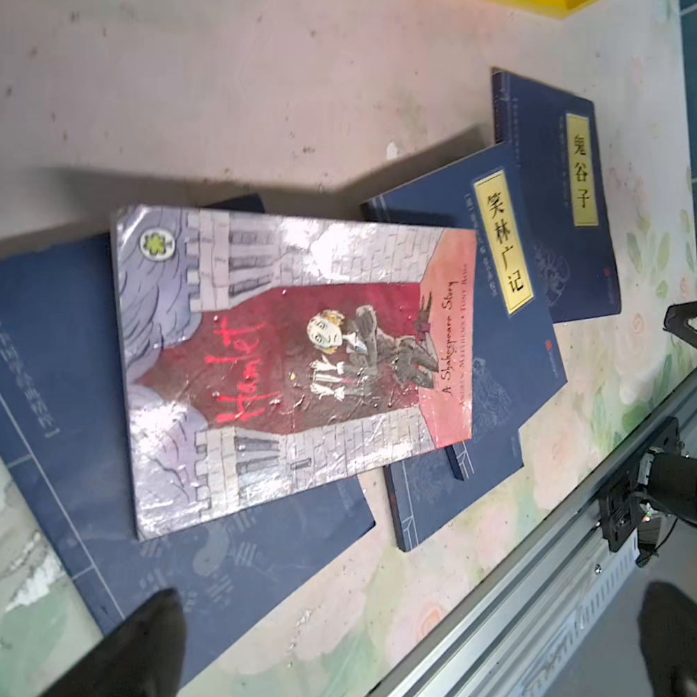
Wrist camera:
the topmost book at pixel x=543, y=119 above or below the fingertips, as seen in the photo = above
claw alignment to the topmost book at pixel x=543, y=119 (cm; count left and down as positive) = [-10.8, -5.5]
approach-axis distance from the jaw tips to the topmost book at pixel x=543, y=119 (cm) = 35.8
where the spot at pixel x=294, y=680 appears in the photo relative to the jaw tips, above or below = below
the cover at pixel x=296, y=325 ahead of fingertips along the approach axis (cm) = 14.5
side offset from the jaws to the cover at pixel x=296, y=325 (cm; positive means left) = 5.8
